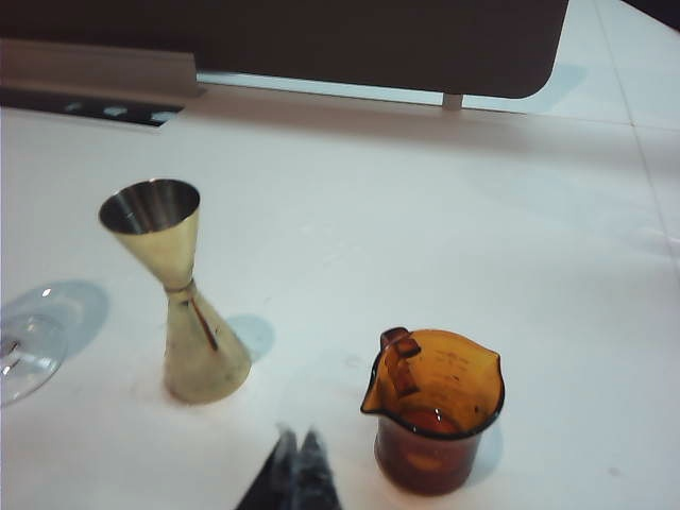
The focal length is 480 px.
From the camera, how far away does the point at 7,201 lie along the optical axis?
17.64 inches

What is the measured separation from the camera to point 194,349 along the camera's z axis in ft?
0.87

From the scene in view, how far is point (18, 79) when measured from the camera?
0.69 metres

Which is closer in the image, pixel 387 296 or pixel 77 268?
pixel 387 296

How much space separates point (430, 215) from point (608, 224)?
145mm

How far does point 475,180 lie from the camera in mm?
460

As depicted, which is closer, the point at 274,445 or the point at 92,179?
the point at 274,445

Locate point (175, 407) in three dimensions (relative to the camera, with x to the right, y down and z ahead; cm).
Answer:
(-9.7, 8.8, 27.6)

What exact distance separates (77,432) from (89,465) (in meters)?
0.02

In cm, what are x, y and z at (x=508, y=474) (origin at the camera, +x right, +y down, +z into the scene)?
(8.2, 11.1, 24.4)

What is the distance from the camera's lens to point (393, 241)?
1.281 ft

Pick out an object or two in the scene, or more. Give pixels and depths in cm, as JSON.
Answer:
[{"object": "measuring cup", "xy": [436, 410], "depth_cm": 26.5}]

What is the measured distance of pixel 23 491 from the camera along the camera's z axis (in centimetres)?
24.0

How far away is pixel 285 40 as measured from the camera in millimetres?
578

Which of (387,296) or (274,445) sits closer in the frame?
(274,445)

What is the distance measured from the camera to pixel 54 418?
0.27 m

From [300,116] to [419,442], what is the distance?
0.46 meters

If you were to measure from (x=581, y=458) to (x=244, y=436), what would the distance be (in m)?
0.18
